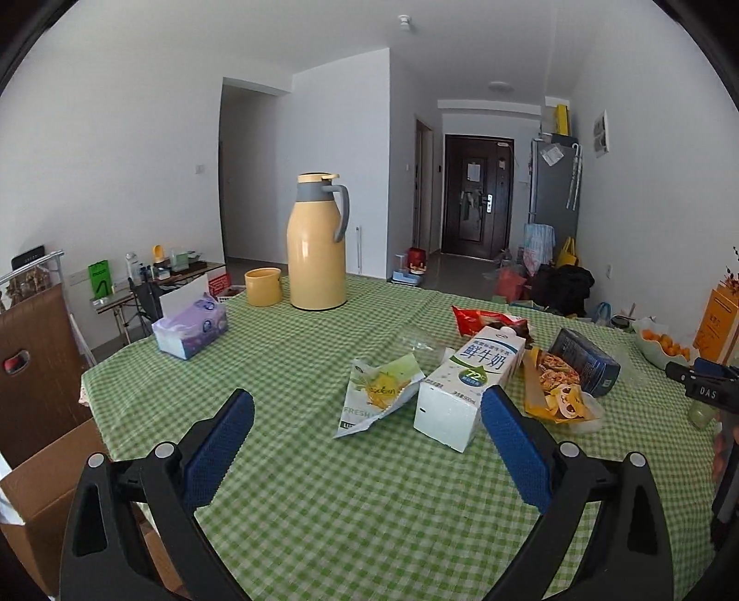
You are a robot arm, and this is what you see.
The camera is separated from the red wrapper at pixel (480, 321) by 46.6 centimeters.
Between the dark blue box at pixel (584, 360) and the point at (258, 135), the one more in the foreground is the dark blue box at pixel (584, 360).
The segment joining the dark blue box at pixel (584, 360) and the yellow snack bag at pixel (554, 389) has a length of 11.6 centimeters.
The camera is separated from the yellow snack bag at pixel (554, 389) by 29.7 centimeters.
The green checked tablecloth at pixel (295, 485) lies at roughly 24.7 centimeters from the camera.
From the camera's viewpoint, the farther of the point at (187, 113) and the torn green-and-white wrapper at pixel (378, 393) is the point at (187, 113).
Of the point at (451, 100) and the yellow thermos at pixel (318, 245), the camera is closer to the yellow thermos at pixel (318, 245).
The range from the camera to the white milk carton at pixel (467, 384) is 29.5 centimeters.
